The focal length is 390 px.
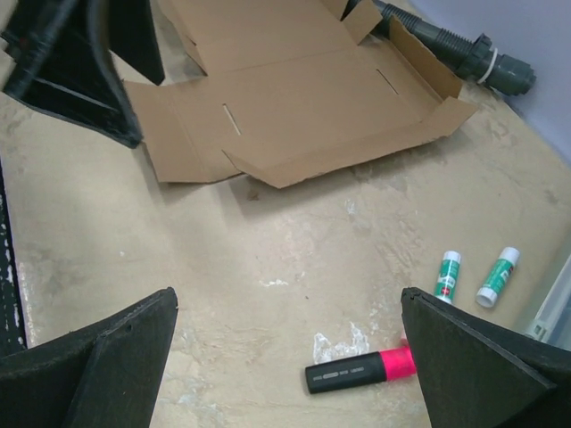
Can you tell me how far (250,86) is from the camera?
560 mm

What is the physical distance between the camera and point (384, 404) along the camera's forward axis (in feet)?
1.16

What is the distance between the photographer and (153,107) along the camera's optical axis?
1.694ft

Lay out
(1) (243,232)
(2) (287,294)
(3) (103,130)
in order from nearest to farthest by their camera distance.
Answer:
(3) (103,130), (2) (287,294), (1) (243,232)

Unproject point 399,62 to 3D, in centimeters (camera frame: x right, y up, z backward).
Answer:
(18.6, 24.7, -62.8)

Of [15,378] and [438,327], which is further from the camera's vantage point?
[438,327]

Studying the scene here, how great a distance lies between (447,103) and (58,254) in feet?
1.74

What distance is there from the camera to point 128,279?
1.283 feet

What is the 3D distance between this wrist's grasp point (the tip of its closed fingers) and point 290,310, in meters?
0.26

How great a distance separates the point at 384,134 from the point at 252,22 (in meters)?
0.30

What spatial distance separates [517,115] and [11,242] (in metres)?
0.72

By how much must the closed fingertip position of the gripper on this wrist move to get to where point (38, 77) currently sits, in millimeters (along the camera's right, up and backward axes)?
(-153, 112, -91)

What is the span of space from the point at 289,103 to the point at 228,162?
0.14 meters

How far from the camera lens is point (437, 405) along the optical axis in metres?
0.11

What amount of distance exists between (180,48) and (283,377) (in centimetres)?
48.9

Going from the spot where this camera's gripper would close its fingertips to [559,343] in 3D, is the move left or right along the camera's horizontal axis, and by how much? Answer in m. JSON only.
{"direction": "right", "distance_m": 0.201}

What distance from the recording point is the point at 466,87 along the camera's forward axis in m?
0.62

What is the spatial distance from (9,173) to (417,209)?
479mm

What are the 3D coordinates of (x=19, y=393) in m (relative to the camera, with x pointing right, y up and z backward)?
(-0.043, -0.029, -0.063)

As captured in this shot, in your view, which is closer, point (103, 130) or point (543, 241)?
point (103, 130)

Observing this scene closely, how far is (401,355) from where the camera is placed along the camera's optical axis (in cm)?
36.4

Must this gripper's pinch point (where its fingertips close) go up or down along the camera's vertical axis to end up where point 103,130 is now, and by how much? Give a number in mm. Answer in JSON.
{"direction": "up", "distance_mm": 86}

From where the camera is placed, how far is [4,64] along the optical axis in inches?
20.81

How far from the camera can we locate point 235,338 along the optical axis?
37.2 centimetres

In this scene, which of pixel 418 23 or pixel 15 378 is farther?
pixel 418 23

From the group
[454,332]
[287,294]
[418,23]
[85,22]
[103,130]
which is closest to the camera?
[454,332]

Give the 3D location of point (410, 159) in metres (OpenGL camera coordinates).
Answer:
(0.171, 0.074, -0.523)
